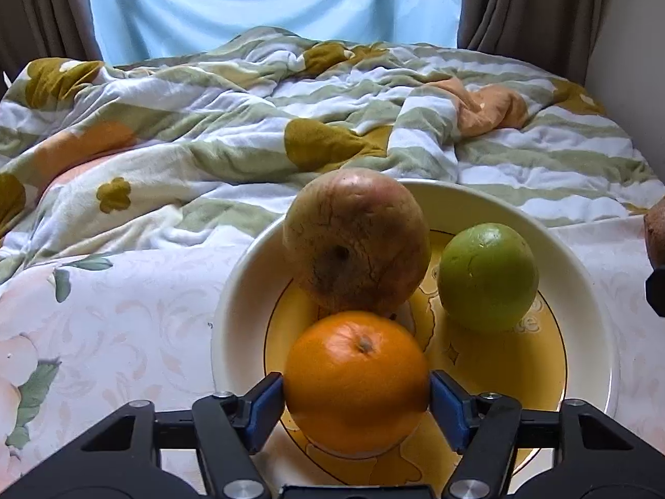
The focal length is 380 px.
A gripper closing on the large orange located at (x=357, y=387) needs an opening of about 51 mm.
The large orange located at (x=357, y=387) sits 120 mm from the camera.
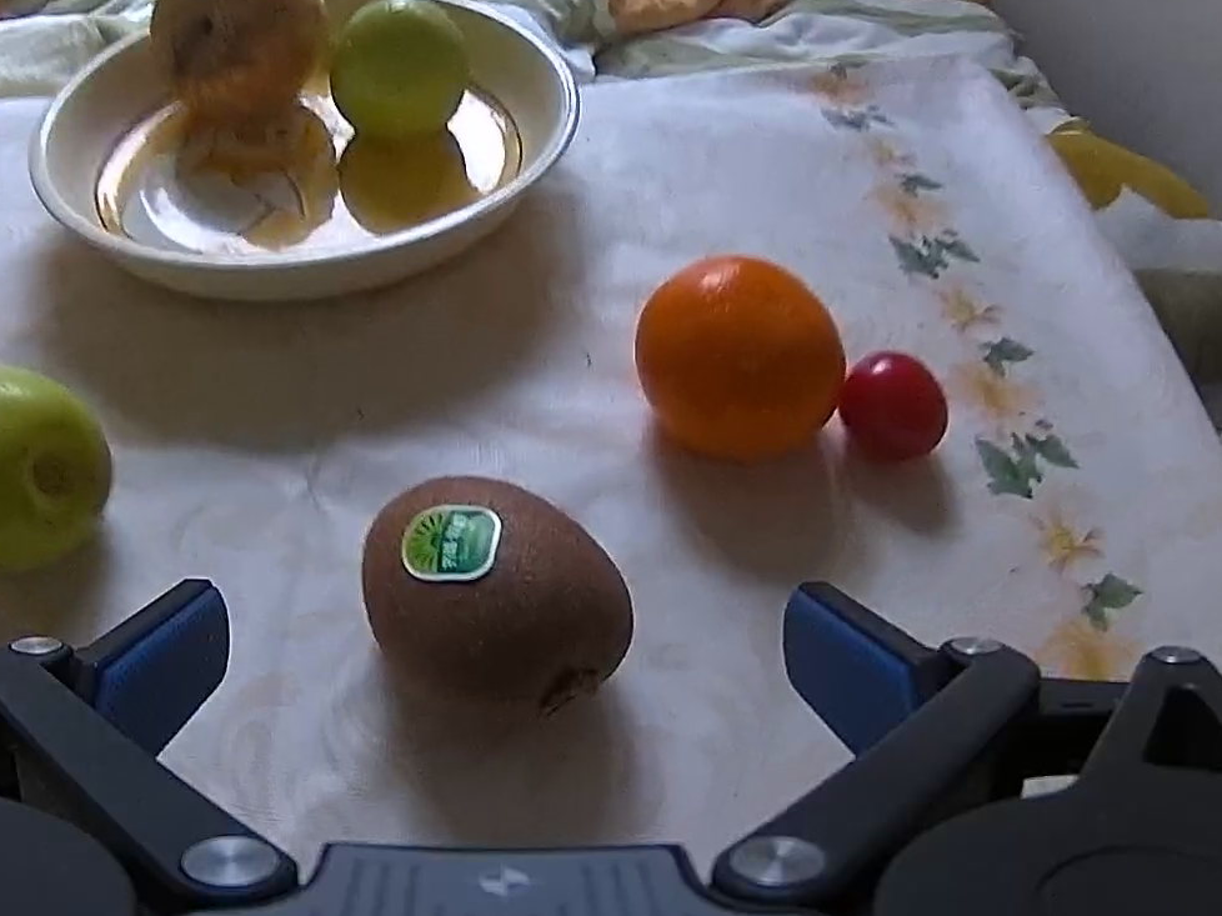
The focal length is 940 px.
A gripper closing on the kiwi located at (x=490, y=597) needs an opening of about 57 mm.
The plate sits 311 mm from the camera.
